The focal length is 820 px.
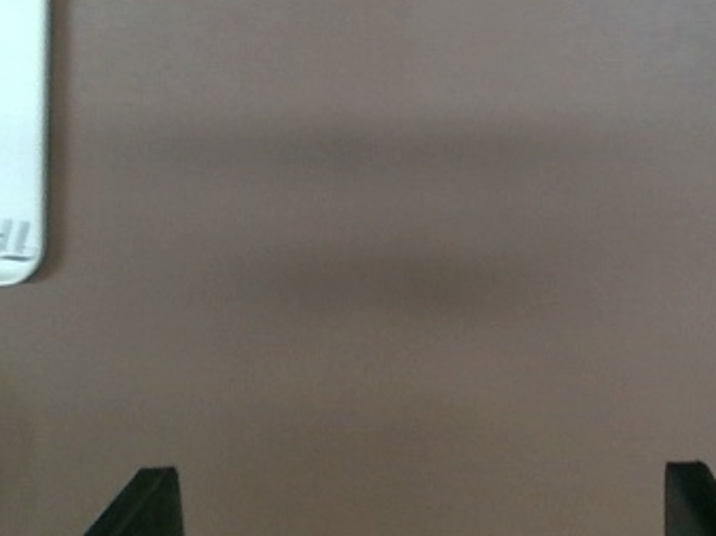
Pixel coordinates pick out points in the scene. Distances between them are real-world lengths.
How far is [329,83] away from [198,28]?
0.323ft

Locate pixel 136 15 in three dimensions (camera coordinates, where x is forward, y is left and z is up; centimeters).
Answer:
(57.0, 15.0, 17.3)

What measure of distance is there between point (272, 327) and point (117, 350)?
123mm

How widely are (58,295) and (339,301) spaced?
215 millimetres

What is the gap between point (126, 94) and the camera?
1.924 feet

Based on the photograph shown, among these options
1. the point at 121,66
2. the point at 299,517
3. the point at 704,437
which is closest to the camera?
the point at 704,437

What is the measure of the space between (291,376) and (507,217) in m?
0.193

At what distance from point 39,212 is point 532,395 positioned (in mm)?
374

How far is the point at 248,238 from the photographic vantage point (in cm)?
58.6

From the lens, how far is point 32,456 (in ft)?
2.244

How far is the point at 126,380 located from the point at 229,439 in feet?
0.291

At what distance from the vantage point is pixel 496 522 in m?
0.585

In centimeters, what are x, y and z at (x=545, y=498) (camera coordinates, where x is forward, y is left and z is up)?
(57.1, -13.0, -15.8)

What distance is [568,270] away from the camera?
0.526 m

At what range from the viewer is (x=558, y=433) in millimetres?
557

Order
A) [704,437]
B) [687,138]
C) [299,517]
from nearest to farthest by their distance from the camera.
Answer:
1. [687,138]
2. [704,437]
3. [299,517]

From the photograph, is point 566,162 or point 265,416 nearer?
point 566,162

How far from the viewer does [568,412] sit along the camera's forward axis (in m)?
0.550

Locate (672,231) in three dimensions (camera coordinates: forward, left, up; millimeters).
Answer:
(501, -200, 22)

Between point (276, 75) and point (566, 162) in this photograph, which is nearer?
point (566, 162)

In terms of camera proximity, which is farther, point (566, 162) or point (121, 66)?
point (121, 66)

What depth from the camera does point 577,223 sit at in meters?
0.517

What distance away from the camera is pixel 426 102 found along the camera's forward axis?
0.526m
